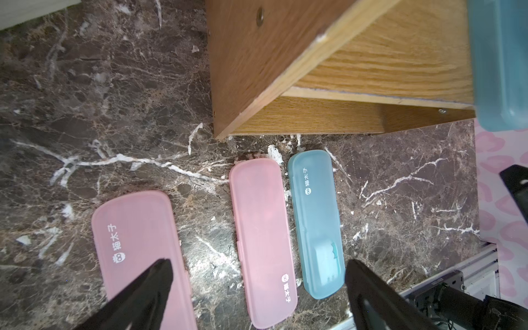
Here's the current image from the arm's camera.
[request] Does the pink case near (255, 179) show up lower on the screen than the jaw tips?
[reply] No
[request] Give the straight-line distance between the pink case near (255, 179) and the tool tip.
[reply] Roughly 16.1 cm
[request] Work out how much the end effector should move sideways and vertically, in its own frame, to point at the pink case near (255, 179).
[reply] Left by 0.3 cm, down by 4.3 cm
